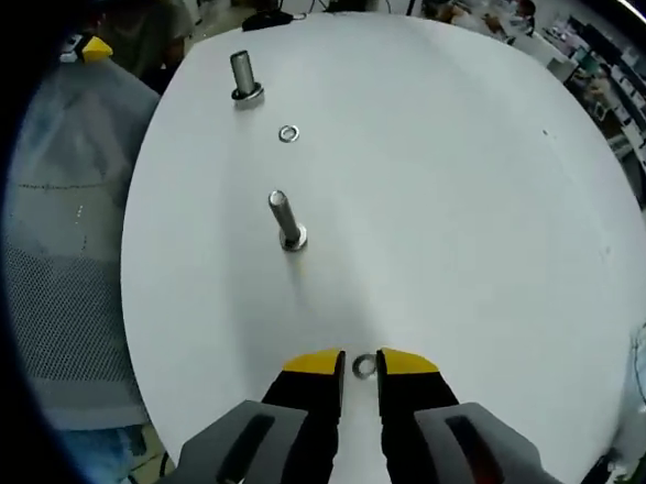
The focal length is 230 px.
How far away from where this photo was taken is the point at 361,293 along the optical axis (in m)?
0.16

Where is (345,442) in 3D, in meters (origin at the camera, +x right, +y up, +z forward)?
(0.011, -0.146, 0.122)

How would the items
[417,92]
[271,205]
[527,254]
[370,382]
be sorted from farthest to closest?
[417,92] > [527,254] > [370,382] > [271,205]

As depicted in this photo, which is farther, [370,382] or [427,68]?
[427,68]

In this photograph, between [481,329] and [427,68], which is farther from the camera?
[427,68]

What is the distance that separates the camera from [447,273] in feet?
0.54

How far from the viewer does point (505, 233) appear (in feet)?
0.57

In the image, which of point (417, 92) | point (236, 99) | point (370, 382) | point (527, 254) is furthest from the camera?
point (417, 92)

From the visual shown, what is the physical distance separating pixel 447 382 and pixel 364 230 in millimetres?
138

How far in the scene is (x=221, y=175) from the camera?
0.642ft

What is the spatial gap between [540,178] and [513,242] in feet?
0.47

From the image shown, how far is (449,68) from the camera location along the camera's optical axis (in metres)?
0.28

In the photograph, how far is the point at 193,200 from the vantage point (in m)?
0.19

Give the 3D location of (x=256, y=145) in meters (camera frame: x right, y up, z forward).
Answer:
(-0.066, 0.093, 0.207)

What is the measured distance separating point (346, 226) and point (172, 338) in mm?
170

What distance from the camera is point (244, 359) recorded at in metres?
0.14

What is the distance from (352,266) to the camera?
16.7 centimetres

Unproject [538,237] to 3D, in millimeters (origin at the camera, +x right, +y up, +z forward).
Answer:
(235, 7, 173)

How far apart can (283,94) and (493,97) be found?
34.6 cm

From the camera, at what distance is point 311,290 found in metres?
0.16

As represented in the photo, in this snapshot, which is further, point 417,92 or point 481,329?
point 417,92

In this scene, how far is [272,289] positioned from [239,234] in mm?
52

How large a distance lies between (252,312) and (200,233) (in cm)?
8.0
